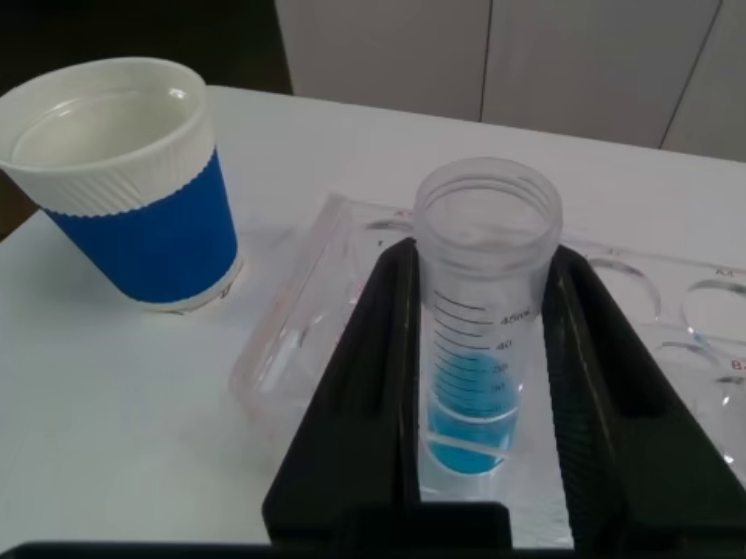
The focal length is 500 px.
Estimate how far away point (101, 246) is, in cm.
19.6
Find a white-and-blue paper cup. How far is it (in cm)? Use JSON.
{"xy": [98, 134], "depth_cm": 20.2}
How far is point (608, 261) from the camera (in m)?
0.258
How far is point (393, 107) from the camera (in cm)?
106.5
